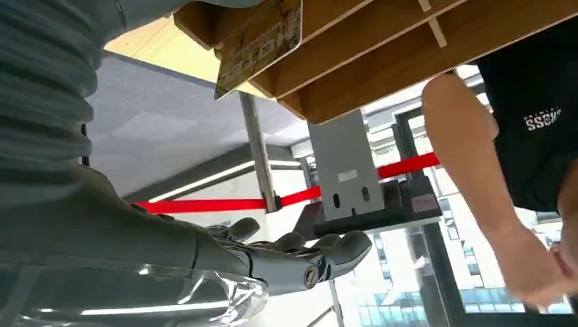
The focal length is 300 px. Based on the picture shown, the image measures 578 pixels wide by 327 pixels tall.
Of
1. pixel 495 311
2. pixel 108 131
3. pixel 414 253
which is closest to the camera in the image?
pixel 108 131

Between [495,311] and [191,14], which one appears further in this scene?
[495,311]

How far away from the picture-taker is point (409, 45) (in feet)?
0.583

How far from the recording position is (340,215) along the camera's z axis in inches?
39.53

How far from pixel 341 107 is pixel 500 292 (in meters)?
3.719

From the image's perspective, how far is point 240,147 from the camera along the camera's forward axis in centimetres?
345.8

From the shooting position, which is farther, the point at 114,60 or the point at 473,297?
the point at 473,297

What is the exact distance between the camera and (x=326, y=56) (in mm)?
177

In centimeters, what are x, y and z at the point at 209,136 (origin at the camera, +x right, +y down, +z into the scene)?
(-78.5, -28.9, 289.7)

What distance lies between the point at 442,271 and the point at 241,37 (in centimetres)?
348.8

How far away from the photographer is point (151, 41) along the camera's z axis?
0.983 feet

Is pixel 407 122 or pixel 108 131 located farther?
pixel 407 122

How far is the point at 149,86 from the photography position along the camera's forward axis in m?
1.827

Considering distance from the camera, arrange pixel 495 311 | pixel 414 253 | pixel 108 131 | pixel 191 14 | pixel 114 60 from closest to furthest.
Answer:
pixel 191 14
pixel 114 60
pixel 108 131
pixel 495 311
pixel 414 253

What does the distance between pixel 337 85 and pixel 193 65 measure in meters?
0.221

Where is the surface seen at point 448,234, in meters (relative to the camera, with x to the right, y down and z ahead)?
(1.802, 0.770, 3.317)

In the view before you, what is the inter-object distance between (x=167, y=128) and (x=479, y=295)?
350.8cm

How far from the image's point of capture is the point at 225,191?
11.593 ft

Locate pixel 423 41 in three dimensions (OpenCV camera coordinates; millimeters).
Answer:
(79, -74, 173)

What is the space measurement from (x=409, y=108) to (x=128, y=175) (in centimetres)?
335.1

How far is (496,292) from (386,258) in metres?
1.188

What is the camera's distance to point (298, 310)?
3.156m

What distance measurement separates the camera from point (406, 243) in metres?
3.684
